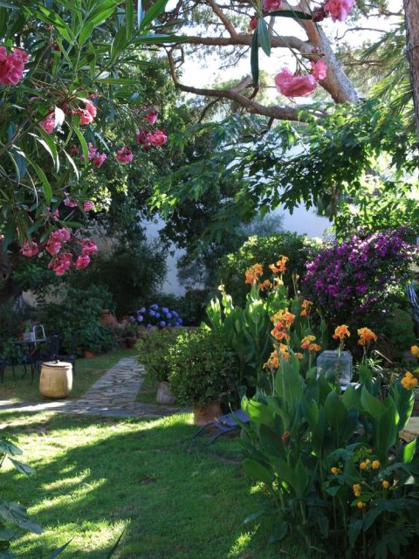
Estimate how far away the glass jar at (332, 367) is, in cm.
475.0
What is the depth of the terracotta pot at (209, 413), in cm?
625.0
